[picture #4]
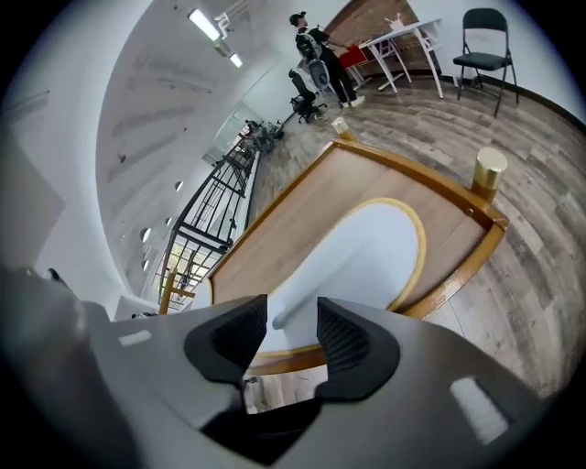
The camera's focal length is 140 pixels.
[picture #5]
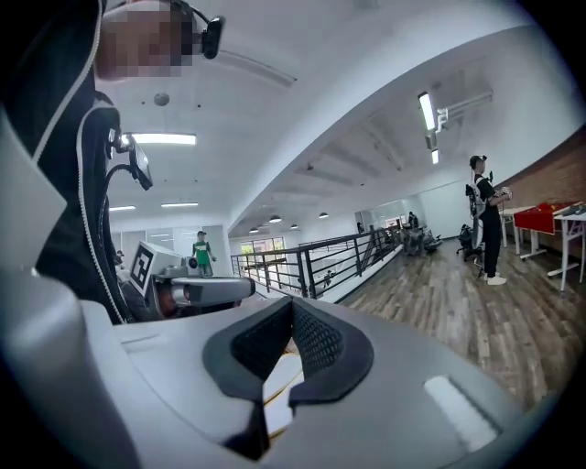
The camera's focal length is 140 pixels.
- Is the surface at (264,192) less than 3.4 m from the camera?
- Yes
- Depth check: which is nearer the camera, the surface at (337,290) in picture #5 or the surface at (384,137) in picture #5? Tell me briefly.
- The surface at (337,290) in picture #5 sits closer.
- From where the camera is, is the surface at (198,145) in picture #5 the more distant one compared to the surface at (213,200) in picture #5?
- No
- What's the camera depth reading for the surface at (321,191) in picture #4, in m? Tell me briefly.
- About 0.21 m from the camera.
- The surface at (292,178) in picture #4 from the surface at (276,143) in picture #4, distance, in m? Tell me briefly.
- 2.91 m or so.
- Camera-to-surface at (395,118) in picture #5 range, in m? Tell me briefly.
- It's roughly 2.20 m from the lens.
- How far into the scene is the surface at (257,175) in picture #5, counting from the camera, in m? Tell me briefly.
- 2.81 m from the camera.
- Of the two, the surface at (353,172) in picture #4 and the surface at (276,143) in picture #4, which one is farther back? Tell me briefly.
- The surface at (276,143) in picture #4, by depth.
